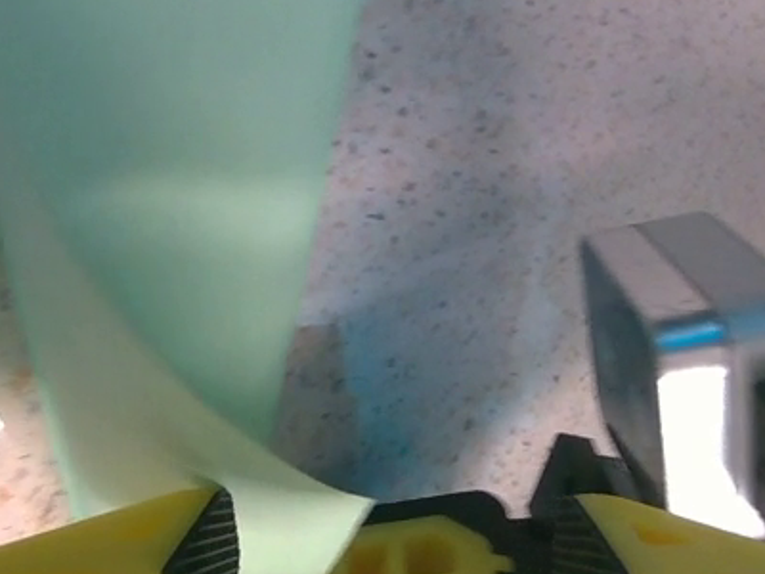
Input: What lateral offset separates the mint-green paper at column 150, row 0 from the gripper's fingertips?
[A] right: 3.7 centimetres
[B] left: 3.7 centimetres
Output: B
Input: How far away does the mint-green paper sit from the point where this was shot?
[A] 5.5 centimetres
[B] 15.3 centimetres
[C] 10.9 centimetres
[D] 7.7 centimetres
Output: C
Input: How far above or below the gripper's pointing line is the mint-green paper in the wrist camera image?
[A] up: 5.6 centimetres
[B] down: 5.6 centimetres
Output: A
